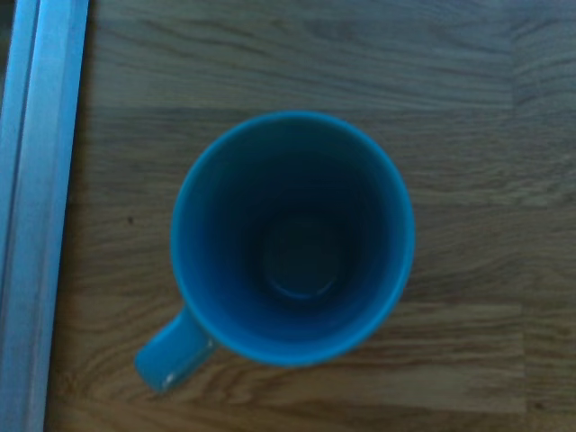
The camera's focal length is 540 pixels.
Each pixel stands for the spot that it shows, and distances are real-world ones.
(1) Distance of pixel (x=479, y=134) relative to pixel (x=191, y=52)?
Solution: 0.166 meters
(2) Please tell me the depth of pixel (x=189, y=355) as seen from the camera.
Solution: 0.187 meters
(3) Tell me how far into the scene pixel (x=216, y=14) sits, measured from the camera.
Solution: 0.311 meters
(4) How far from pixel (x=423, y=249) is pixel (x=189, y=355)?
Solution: 0.144 meters
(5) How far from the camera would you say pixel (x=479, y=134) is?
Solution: 0.292 meters
